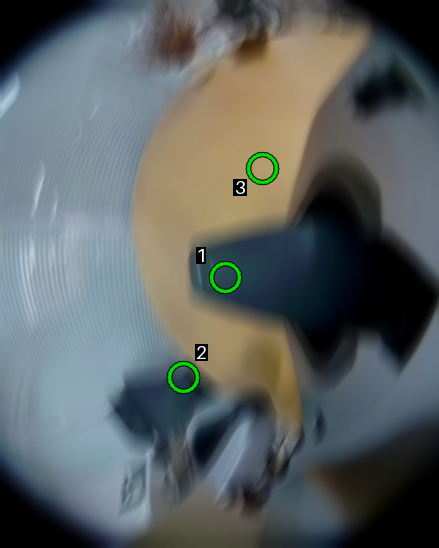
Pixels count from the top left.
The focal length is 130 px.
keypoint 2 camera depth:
28.8 cm
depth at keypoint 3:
10.9 cm
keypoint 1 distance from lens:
9.5 cm
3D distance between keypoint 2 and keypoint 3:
45.1 cm
